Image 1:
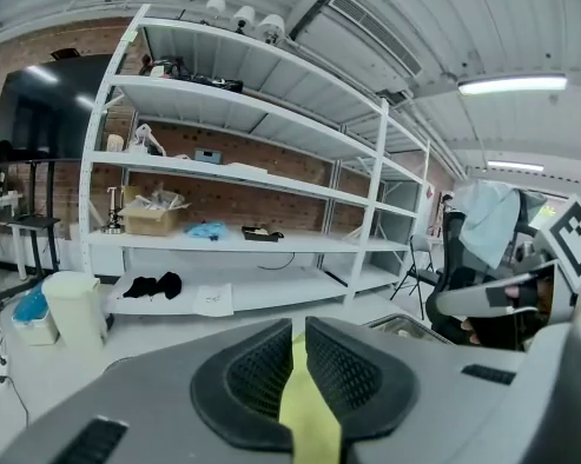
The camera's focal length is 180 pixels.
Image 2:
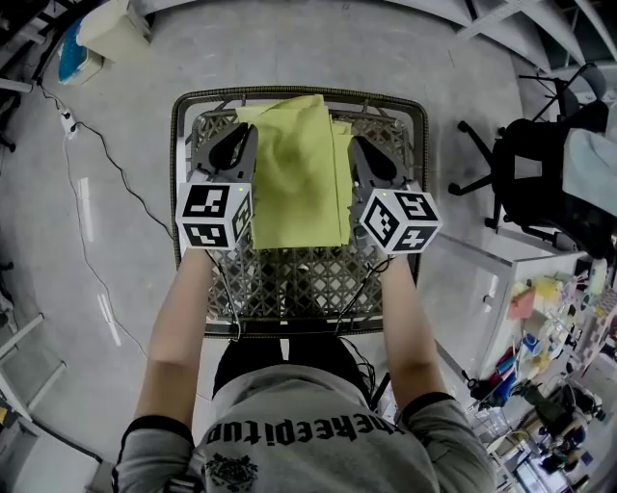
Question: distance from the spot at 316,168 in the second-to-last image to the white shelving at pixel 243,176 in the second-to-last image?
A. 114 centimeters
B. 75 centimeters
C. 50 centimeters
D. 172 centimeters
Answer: A

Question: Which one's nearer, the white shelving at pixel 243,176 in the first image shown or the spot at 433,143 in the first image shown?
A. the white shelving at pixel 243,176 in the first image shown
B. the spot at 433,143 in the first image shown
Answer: A

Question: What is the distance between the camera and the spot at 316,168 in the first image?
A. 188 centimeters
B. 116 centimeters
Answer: A

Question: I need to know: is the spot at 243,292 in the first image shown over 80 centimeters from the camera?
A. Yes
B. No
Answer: A

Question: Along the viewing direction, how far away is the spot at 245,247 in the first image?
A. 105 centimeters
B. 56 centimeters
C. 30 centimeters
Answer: A

